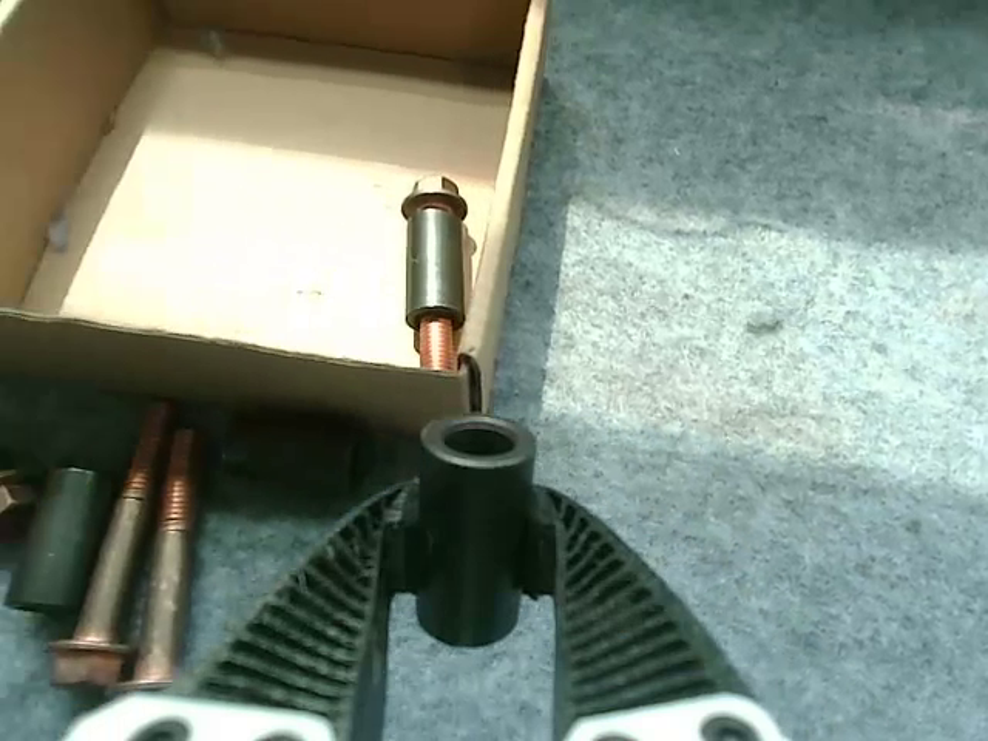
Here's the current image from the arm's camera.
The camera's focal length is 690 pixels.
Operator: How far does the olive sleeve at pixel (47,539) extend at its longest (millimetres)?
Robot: 35 millimeters.
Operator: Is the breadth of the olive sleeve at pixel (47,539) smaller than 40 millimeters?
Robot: Yep.
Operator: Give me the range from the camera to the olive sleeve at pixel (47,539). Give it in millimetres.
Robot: 170 millimeters.
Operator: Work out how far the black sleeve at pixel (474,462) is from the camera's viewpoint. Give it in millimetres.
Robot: 100 millimeters.
